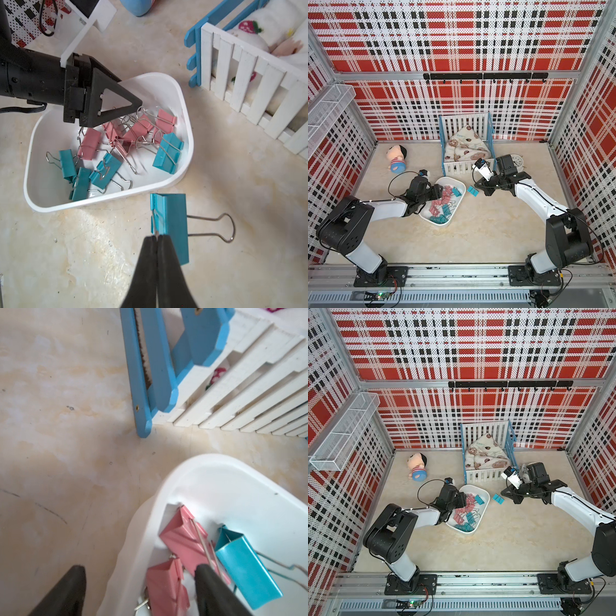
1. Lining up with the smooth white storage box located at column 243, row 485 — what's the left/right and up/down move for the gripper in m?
0.069 m right, 0.026 m up
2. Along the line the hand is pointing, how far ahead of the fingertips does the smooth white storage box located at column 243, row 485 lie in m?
0.041 m
